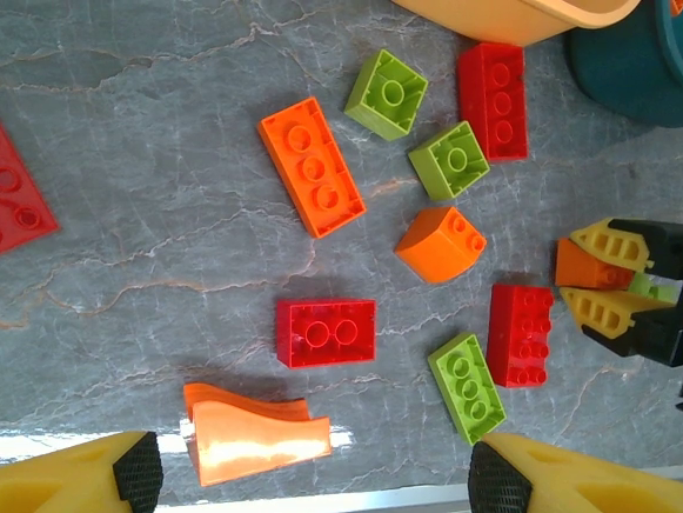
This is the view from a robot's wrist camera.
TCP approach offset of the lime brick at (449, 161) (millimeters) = 200
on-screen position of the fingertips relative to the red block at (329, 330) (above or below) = below
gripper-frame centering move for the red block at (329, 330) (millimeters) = right 7, then down 50
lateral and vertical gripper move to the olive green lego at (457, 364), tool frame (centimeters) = right 9, then down 10
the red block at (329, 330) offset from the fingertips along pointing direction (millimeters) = 130
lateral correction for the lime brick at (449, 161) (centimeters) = right 8
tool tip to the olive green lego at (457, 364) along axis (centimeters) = 17
